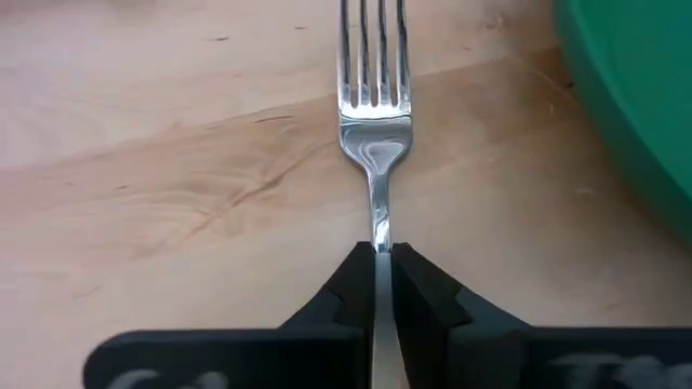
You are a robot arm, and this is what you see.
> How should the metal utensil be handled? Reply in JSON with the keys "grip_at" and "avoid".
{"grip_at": "handle", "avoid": "pressing on the tines"}
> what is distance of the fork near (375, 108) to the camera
Depth: 4.9 inches.
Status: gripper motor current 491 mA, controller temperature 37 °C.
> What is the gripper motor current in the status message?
491 mA
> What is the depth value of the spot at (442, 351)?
The depth is 2.4 inches.
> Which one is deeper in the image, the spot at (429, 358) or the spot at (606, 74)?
Farther: the spot at (606, 74)
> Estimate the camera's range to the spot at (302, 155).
That's 5.0 inches.
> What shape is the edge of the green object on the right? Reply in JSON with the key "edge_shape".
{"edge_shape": "curved"}
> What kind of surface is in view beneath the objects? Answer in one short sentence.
It is a light wooden surface with visible grain.
